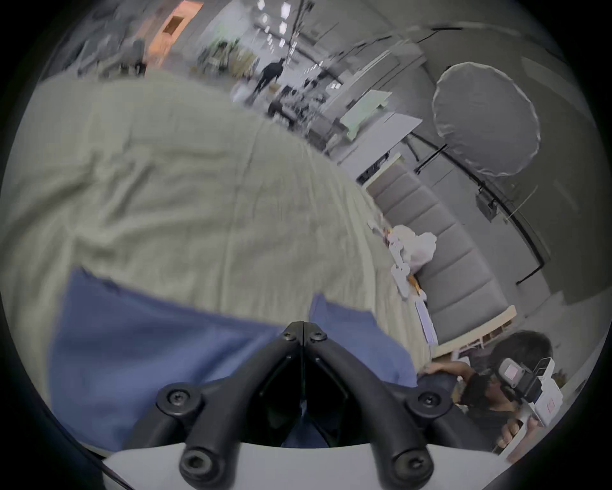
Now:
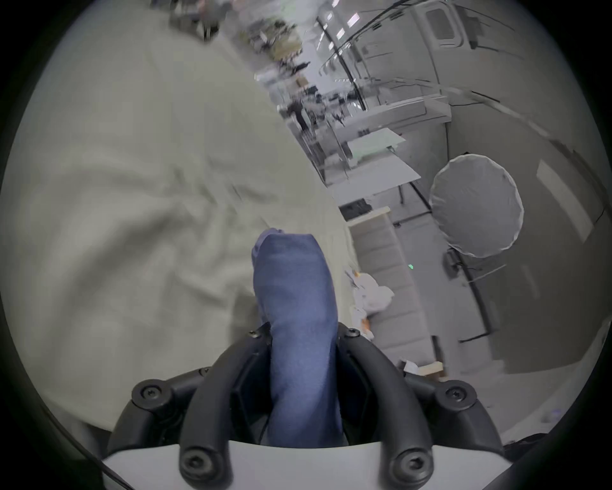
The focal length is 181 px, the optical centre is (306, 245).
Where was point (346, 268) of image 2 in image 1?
[374, 226]
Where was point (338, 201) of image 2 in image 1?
[353, 175]
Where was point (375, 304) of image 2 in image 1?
[420, 256]
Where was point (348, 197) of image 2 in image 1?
[361, 169]
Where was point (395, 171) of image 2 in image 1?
[395, 126]
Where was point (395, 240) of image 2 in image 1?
[418, 182]
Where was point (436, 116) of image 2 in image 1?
[410, 61]
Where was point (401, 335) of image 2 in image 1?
[463, 286]
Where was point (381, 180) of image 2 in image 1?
[385, 139]
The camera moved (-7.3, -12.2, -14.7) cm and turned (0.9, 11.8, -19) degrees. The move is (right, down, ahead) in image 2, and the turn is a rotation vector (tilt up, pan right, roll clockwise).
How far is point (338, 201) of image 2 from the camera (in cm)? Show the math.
Same point in image 1: (353, 175)
Lens distortion: small
Without the rotation = (353, 175) rotated by (-0.9, -11.8, 19) degrees = (334, 193)
Shift in y = 193 - 201 = -8 px, too small to triangulate
Depth by eye ~ 317.6 cm
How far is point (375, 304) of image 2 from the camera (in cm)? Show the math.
Same point in image 1: (420, 256)
Lens distortion: too large to triangulate
Depth by eye ~ 89.3 cm
